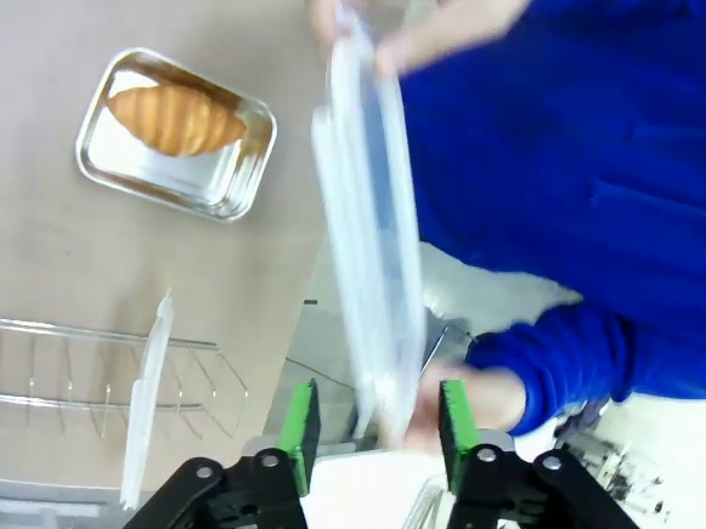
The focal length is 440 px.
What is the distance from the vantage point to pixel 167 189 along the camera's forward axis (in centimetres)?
43.2

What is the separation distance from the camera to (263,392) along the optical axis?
1.883 ft

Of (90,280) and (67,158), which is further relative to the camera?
(90,280)

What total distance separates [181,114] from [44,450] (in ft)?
1.35

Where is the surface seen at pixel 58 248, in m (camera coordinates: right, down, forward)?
(-0.294, -0.018, 0.373)

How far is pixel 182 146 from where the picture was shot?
1.298ft

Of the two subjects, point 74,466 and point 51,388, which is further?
point 74,466

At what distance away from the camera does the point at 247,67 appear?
17.61 inches

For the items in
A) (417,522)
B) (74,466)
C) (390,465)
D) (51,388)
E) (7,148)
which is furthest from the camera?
(417,522)

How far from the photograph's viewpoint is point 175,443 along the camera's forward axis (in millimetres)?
505

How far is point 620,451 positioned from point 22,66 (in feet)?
17.19

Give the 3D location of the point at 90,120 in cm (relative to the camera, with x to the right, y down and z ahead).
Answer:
(-23.7, -13.1, 33.4)

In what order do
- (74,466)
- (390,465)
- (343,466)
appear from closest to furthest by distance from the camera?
1. (74,466)
2. (343,466)
3. (390,465)

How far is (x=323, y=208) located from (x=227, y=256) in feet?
0.46

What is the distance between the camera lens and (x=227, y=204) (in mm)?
473

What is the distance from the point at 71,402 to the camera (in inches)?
16.06

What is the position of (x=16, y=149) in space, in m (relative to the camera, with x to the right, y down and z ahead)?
(-0.319, -0.111, 0.321)

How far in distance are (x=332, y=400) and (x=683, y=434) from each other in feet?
12.74

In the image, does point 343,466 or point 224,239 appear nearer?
point 224,239

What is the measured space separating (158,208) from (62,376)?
0.22 metres

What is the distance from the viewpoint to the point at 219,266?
491 mm

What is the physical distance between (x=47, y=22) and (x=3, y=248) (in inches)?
8.84

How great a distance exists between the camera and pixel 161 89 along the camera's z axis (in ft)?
1.20
